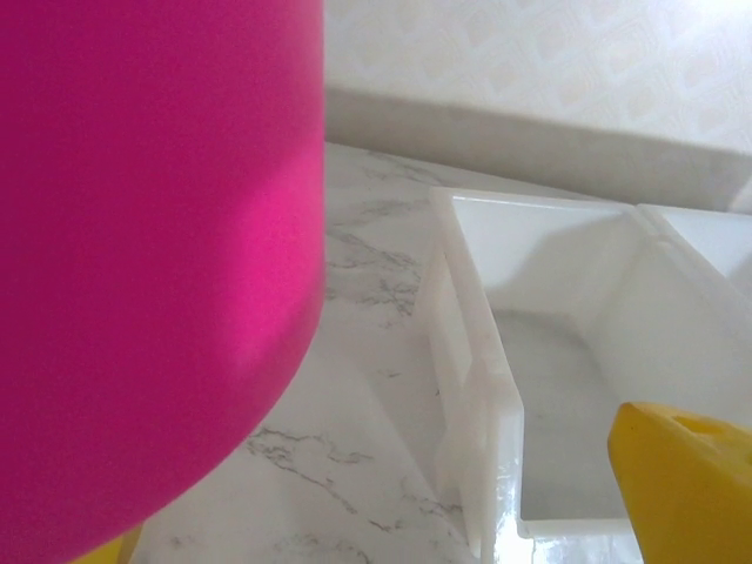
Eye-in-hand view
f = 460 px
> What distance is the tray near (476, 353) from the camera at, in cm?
It's 16.1 cm away.
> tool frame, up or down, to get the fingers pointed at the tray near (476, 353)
Go down.
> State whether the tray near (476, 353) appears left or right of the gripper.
From what I can see, right.
